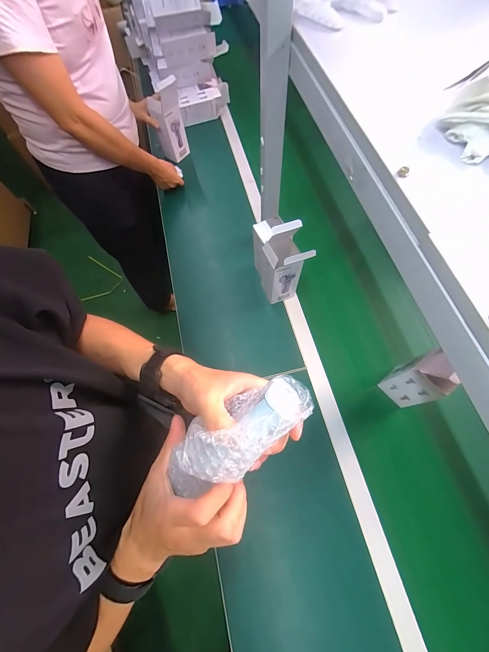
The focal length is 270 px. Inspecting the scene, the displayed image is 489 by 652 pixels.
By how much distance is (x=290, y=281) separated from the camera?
68.6 centimetres

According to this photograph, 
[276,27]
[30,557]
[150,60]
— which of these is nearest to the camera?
[30,557]

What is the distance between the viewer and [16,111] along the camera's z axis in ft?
2.11

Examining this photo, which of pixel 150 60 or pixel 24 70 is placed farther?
pixel 150 60

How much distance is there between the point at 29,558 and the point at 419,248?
1.386 ft

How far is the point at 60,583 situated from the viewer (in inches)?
8.36

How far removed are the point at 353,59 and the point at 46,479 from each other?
2.376ft

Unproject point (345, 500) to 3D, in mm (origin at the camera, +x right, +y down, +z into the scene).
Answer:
(220, 382, 591)

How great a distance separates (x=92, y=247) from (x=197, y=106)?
1.14 metres

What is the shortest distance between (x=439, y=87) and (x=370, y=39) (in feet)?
0.69

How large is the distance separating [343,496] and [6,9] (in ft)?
3.68

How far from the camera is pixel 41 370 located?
9.02 inches

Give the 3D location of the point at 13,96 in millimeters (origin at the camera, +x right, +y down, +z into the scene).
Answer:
(-523, -521, 613)

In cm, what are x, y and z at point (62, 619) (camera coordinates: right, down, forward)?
(-14.3, 23.2, 21.3)

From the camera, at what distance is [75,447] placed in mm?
250

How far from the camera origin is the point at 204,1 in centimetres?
96.3

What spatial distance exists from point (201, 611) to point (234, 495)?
1.25 meters

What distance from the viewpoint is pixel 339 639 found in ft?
1.59

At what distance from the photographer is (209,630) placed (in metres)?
1.03

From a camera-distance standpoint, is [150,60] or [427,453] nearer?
[427,453]

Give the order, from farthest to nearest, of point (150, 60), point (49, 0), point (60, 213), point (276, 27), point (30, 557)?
point (60, 213) > point (150, 60) > point (49, 0) > point (276, 27) > point (30, 557)

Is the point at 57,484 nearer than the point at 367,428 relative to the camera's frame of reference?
Yes

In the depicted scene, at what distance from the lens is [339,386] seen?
0.76 metres
